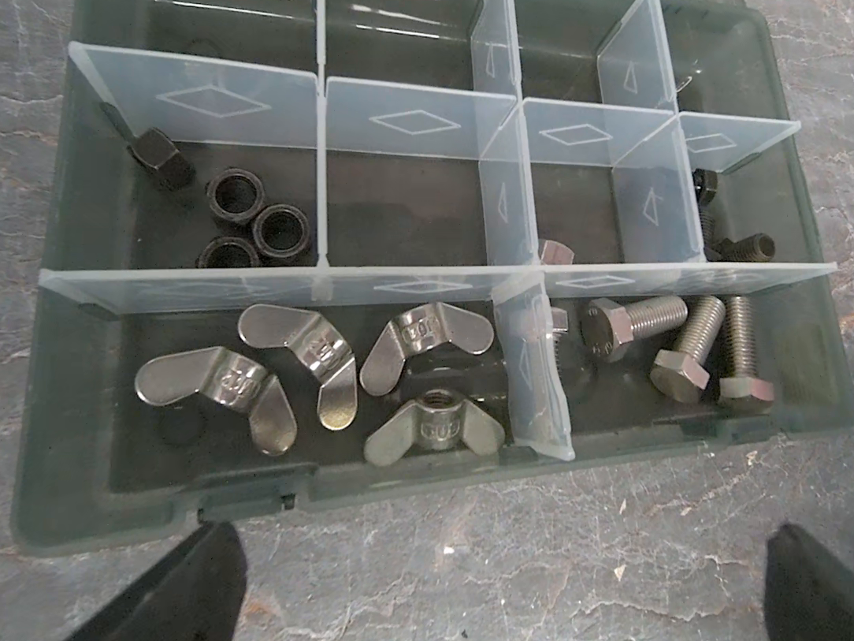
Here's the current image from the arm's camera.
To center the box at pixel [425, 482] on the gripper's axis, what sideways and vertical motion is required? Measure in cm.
Left: 2.1 centimeters and down: 4.8 centimeters.
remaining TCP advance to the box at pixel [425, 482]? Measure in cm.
5.9 centimeters.
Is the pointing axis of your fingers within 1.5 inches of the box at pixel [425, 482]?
No
